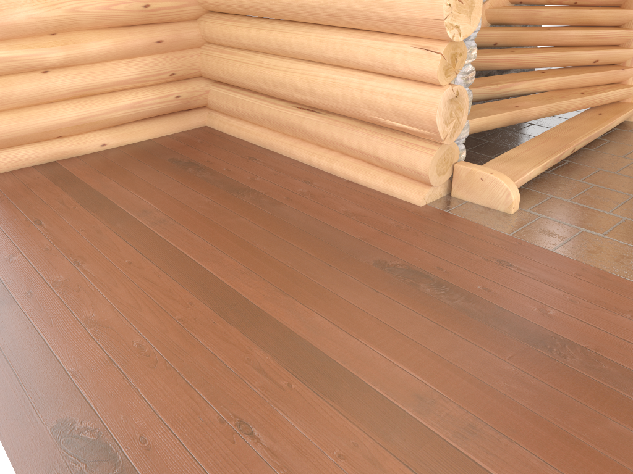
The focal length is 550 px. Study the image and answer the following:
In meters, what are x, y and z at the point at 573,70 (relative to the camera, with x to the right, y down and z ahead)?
(2.65, -1.72, 5.64)

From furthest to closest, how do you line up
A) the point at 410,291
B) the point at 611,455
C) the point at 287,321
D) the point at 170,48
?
the point at 170,48 → the point at 410,291 → the point at 287,321 → the point at 611,455

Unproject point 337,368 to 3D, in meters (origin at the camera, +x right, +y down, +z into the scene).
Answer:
(0.10, 0.61, 2.56)

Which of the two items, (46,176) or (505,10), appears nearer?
(46,176)

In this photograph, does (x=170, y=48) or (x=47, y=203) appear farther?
(x=170, y=48)

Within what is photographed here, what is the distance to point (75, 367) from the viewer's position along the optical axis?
103 inches

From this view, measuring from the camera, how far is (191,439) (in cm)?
221

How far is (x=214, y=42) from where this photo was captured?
223 inches

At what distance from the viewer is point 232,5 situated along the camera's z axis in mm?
5058

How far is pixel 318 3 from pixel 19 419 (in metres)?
3.42

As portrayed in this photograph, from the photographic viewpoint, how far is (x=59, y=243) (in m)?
3.73

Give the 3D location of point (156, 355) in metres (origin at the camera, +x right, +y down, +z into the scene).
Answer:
(-0.78, 0.58, 2.67)

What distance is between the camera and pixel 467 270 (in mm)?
3310

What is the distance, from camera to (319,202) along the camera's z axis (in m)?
4.24

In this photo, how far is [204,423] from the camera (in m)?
2.29

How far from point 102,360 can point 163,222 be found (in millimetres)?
1506

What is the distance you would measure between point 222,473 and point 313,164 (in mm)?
3254

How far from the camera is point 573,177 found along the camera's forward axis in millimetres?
4562

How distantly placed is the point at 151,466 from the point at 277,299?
3.91ft

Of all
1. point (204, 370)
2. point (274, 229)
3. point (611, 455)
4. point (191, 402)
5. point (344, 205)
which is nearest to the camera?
point (611, 455)

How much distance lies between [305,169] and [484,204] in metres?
1.60

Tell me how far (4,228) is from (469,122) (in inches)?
143
